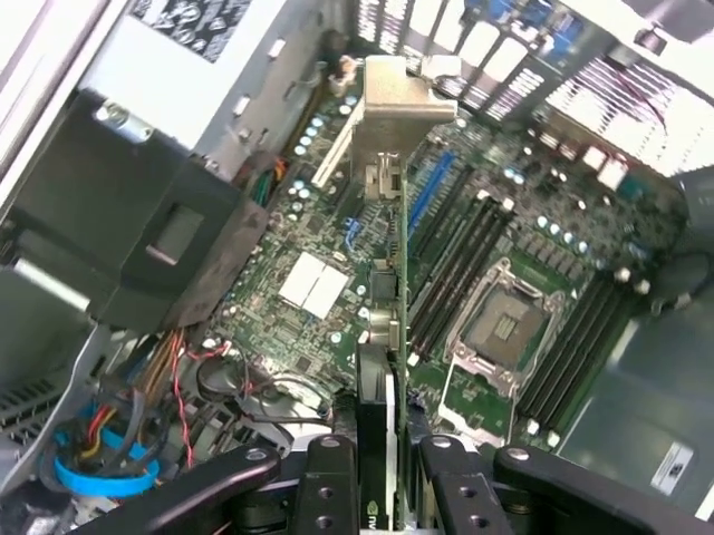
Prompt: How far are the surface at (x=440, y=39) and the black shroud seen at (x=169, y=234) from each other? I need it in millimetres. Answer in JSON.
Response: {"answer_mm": 225}

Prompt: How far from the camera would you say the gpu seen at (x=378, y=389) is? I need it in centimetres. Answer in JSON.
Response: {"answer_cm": 13.2}

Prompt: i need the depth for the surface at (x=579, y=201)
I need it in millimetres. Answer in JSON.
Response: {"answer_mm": 373}

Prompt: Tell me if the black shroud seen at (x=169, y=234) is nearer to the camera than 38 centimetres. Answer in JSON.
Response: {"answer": true}

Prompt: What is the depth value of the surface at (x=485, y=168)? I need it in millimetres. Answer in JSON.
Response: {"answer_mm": 372}

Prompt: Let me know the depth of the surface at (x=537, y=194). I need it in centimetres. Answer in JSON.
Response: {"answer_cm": 37.3}

